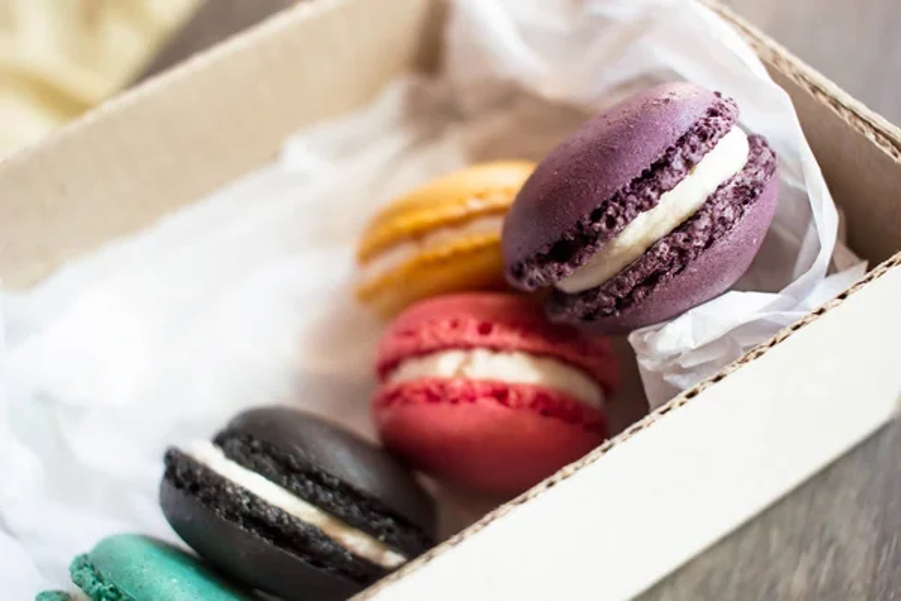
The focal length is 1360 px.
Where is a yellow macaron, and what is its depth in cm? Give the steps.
Pixel: (439, 238)
Opposite edges: (359, 299), (533, 164)
Apparent size = √((533 - 359)² + (299 - 164)²) = 220 px
True size ≈ 4.2 cm
Depth = focal length × true size / apparent size = 1360 × 4.2 / 220 = 26.0 cm
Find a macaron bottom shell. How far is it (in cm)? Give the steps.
Pixel: (485, 430)
Opposite edges: (377, 421), (602, 439)
Apparent size = √((602 - 377)² + (439 - 421)²) = 226 px
True size ≈ 4.1 cm
Depth = focal length × true size / apparent size = 1360 × 4.1 / 226 = 24.7 cm
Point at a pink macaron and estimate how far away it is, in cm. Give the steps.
Pixel: (491, 392)
Opposite edges: (380, 380), (605, 401)
Apparent size = √((605 - 380)² + (401 - 380)²) = 226 px
True size ≈ 4.1 cm
Depth = focal length × true size / apparent size = 1360 × 4.1 / 226 = 24.7 cm
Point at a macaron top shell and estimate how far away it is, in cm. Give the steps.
Pixel: (491, 335)
Opposite edges: (392, 323), (608, 347)
Apparent size = √((608 - 392)² + (347 - 323)²) = 217 px
True size ≈ 4.0 cm
Depth = focal length × true size / apparent size = 1360 × 4.0 / 217 = 25.1 cm
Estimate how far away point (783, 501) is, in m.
0.23
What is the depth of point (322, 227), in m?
0.30
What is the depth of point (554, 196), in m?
0.23
